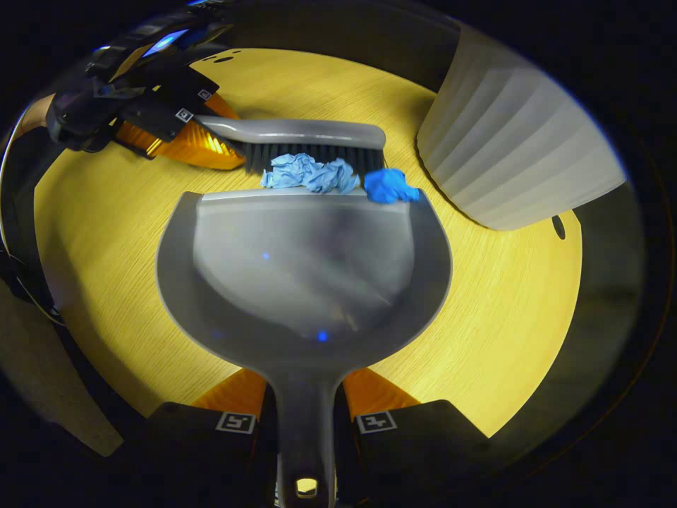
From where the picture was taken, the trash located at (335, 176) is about 7.1 inches away.
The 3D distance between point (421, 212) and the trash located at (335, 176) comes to 3.2 inches.
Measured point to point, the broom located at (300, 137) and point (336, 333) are 7.0 inches apart.
